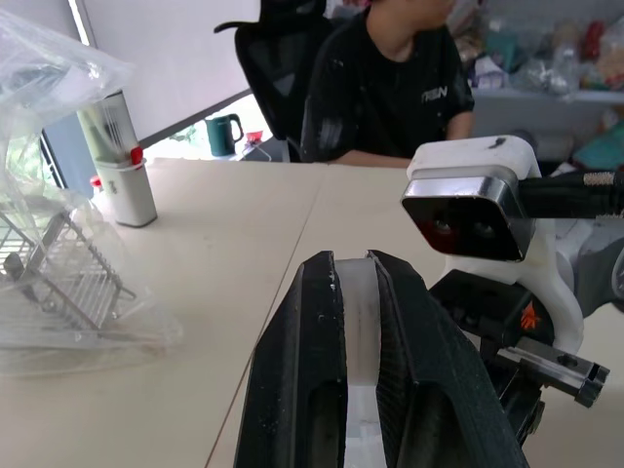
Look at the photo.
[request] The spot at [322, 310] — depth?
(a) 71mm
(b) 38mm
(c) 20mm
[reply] a
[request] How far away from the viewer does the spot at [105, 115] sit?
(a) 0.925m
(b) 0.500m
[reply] b
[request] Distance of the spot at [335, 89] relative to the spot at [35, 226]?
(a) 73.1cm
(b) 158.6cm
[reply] a
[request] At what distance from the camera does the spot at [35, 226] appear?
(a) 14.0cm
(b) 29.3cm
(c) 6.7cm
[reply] b
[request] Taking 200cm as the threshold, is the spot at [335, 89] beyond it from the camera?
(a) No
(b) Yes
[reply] a
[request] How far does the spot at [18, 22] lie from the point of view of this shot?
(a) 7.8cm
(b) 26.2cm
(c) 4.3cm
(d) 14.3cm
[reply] b
